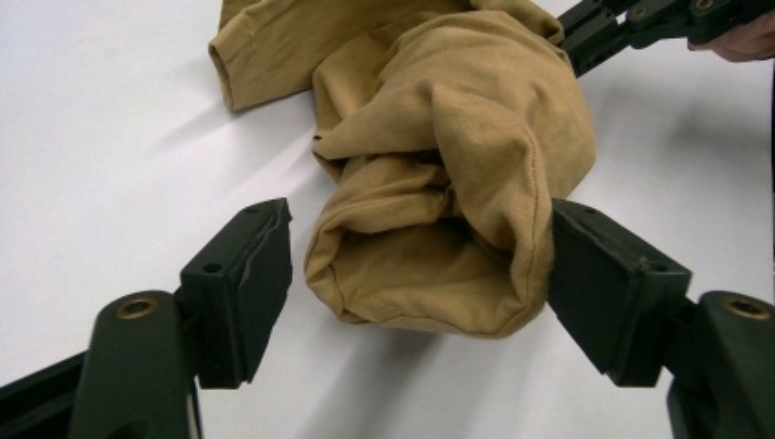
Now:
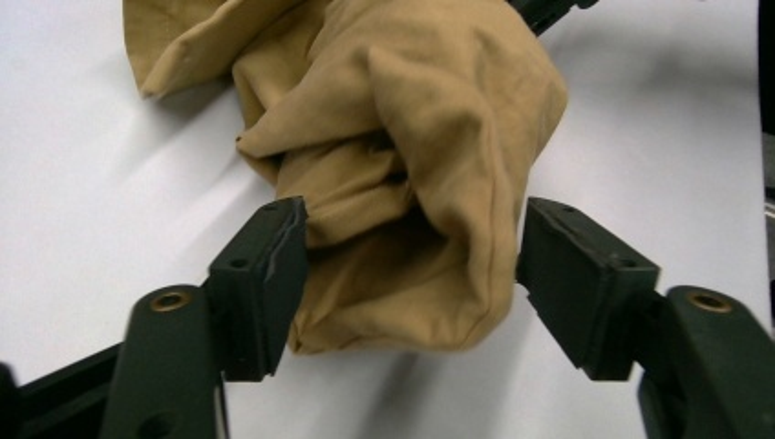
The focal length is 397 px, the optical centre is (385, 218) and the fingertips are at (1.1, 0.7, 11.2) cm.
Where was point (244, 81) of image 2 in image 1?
[322, 87]
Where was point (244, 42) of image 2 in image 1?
[320, 52]
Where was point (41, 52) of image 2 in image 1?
[134, 46]
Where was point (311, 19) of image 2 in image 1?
[387, 40]
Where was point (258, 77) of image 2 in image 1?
[336, 87]
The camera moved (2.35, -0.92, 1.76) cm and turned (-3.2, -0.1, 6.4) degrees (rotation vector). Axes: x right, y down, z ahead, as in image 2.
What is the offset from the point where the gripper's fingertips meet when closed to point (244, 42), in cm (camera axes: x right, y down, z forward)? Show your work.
In image 1: (320, 52)
Lens distortion: small
Corrected for the turn = (320, 52) rotated by (3.2, 0.1, -6.4) degrees = (299, 34)
Parallax in x = 299 - 244 = 55 px
Pixels from centre = 299 - 385 = -86 px
Depth = (focal length * move right - pixels from centre * move ahead) / parallax = (397 * 2.35 - (-86) * 1.76) / 55 = (932.95 - (-151.36)) / 55 = 1084.31 / 55 = 19.7 cm
Right of the camera ≈ -7.1 cm
Down from the camera ≈ -8.8 cm
Offset = (right, down, depth) - fingertips = (-7.1, -8.8, 19.7) - (1.1, 0.7, 11.2) = (-8.2, -9.5, 8.5) cm
Between the fingers? no
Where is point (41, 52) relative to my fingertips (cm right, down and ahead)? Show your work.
In image 1: (134, 46)
Lens distortion: small
Corrected for the turn = (134, 46) rotated by (3.2, 0.1, -6.4) degrees = (110, 49)
Parallax in x = 110 - 41 = 69 px
Pixels from centre = 110 - 385 = -275 px
Depth = (focal length * move right - pixels from centre * move ahead) / parallax = (397 * 2.35 - (-275) * 1.76) / 69 = (932.95 - (-484)) / 69 = 1416.95 / 69 = 20.5 cm
Right of the camera ≈ -18.0 cm
Down from the camera ≈ -8.7 cm
Offset = (right, down, depth) - fingertips = (-18.0, -8.7, 20.5) - (1.1, 0.7, 11.2) = (-19.1, -9.4, 9.3) cm
Between the fingers? no
